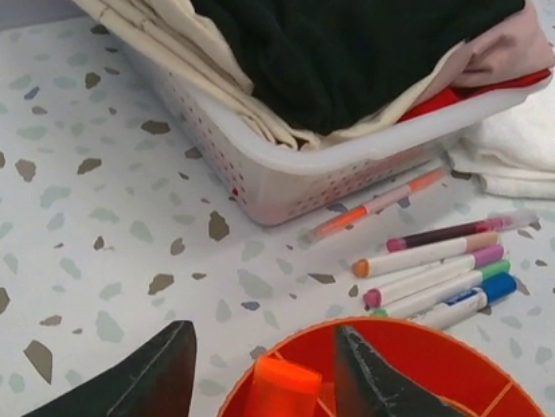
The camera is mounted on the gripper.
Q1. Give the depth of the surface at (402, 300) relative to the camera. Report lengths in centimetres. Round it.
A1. 34 cm

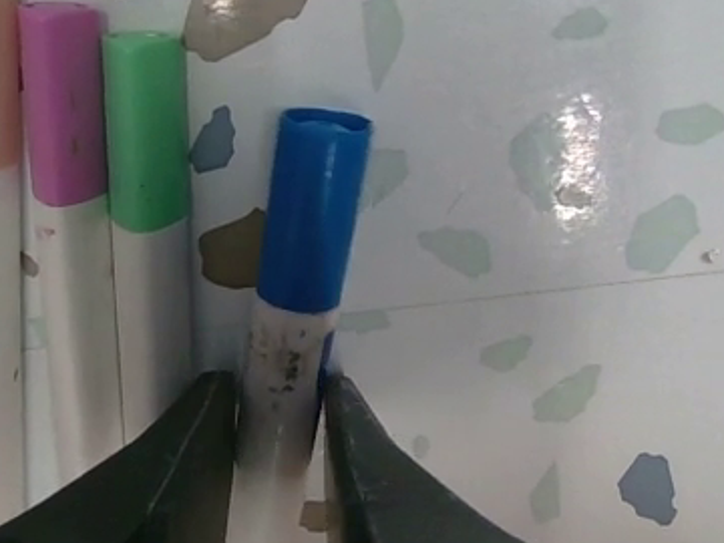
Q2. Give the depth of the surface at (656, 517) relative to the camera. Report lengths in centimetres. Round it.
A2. 17 cm

